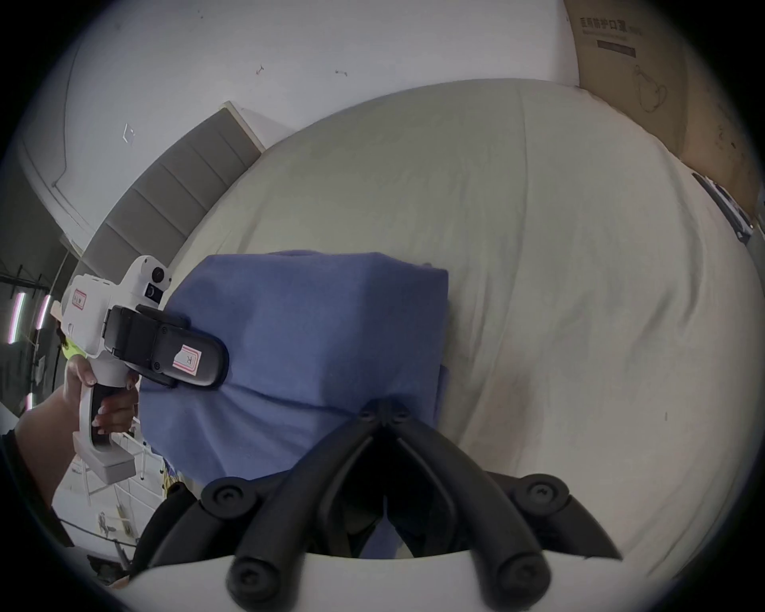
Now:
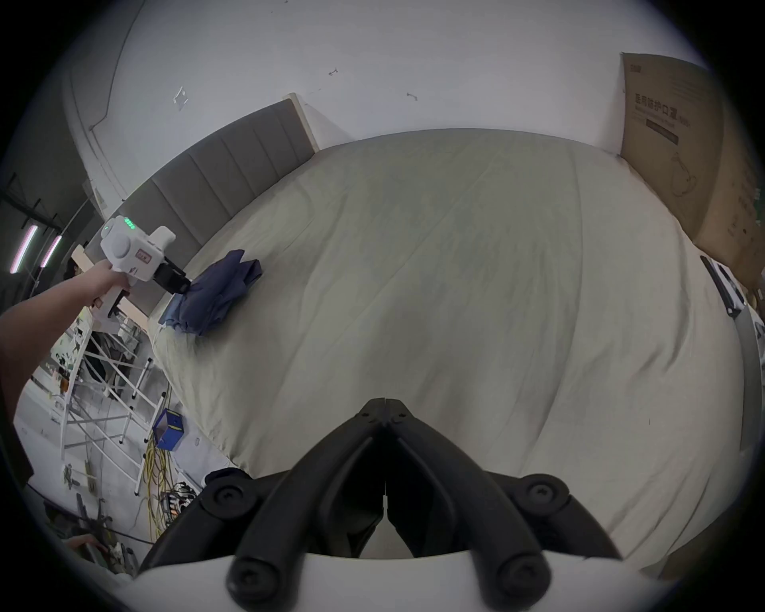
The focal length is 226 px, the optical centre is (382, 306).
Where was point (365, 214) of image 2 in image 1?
[277, 202]
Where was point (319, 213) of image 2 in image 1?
[244, 213]
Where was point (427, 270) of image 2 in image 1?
[315, 244]
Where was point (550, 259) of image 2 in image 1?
[478, 189]
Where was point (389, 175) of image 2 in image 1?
[311, 155]
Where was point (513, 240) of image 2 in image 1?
[426, 181]
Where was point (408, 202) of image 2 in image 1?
[318, 175]
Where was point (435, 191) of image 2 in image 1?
[348, 156]
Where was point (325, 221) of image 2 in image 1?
[245, 220]
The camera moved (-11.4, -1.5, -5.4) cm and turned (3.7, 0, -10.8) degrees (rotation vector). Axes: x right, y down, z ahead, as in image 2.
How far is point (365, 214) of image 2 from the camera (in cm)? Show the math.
Same point in image 1: (277, 202)
Lens distortion: too large to triangulate
Depth ≈ 40.3 cm
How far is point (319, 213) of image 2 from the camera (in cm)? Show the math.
Same point in image 1: (244, 213)
Lens distortion: too large to triangulate
Depth ≈ 46.3 cm
